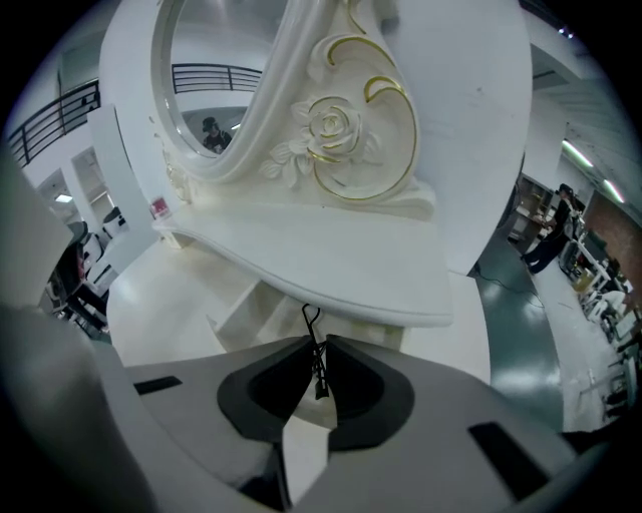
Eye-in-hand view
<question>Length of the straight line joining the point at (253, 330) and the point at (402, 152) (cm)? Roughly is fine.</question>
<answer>23 cm</answer>
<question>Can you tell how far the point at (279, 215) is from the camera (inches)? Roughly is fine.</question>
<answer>8 in</answer>
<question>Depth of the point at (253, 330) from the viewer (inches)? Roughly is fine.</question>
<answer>6 in</answer>
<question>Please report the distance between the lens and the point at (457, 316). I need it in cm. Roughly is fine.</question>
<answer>17 cm</answer>
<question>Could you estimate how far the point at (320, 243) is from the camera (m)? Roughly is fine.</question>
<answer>0.14 m</answer>
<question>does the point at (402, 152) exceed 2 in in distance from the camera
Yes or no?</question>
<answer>yes</answer>
